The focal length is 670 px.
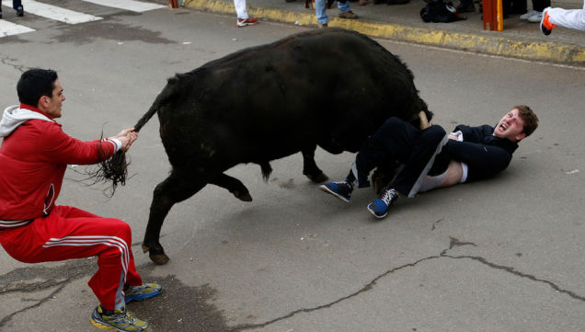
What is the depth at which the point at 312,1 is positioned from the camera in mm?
11531

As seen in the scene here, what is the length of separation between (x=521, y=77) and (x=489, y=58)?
92 cm

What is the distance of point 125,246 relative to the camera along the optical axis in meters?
3.77

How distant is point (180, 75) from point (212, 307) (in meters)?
1.49

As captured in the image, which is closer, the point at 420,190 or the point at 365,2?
the point at 420,190

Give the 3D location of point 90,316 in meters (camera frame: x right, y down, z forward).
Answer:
(-1.22, 0.91, 4.02)

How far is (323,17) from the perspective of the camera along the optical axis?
10.2 meters

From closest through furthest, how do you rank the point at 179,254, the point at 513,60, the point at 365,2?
the point at 179,254
the point at 513,60
the point at 365,2

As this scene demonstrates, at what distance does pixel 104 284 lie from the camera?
376 cm

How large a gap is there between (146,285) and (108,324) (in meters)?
0.40

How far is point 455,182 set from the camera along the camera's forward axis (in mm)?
5062

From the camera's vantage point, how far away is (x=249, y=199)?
17.2ft

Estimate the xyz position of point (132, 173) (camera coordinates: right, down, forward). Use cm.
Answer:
(-148, 7, 617)

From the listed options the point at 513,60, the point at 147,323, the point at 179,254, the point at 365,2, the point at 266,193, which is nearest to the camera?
the point at 147,323

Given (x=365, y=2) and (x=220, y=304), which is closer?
(x=220, y=304)

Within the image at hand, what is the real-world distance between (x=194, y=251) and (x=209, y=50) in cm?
593

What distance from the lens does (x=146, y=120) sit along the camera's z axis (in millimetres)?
4270

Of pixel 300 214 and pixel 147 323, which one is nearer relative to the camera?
pixel 147 323

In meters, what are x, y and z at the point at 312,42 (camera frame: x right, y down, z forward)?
(0.14, -0.86, 4.63)

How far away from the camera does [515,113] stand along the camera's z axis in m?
4.95

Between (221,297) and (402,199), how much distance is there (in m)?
1.70

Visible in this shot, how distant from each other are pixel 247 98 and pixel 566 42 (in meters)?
5.04

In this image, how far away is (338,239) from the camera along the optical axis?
4.55m
